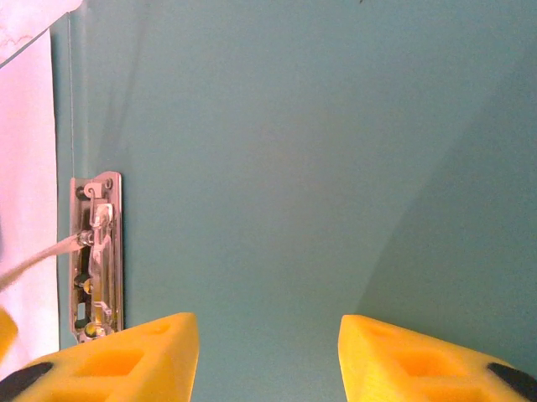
- Tool tip moves 1.2 inches along its heading. Still short of the fastener at pixel (96, 255) afterwards?
= yes
- Tell me whether the fastener at pixel (96, 255) is left or right of the end effector.
= left
